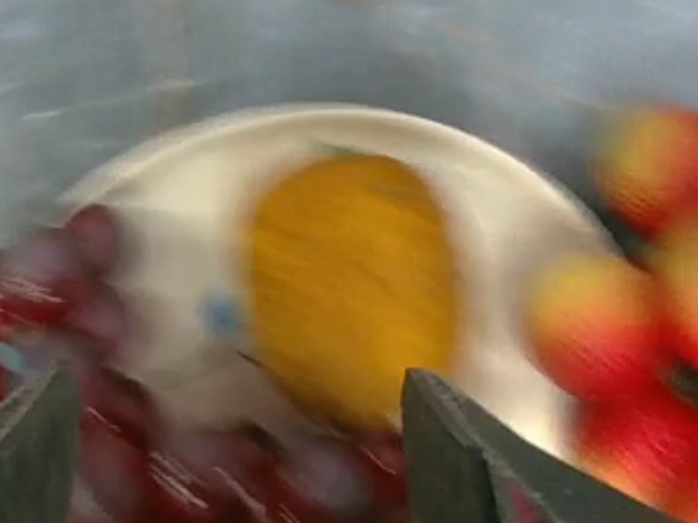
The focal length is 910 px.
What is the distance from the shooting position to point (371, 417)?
0.207 meters

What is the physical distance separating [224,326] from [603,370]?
0.097 meters

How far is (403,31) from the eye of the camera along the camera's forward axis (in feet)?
0.816

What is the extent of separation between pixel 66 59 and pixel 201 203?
49 millimetres

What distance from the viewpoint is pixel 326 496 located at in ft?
0.629

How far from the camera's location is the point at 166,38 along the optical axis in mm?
228

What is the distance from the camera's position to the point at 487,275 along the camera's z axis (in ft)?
0.854

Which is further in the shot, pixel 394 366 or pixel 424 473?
pixel 394 366

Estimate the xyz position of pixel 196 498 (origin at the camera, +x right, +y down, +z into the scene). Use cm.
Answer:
(-3.2, 4.9, 18.7)

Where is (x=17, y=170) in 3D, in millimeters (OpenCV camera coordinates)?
(-83, -23, 222)

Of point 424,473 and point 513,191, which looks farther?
point 513,191

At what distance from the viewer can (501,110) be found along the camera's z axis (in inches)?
10.32

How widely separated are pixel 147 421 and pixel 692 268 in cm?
13.1

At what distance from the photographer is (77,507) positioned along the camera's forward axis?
176 mm

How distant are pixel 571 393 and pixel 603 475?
0.074ft

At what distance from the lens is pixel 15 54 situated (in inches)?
8.55

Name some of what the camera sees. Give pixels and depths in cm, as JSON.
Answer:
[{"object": "grapes", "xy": [210, 521], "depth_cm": 19.1}]

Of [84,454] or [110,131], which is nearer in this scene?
[84,454]
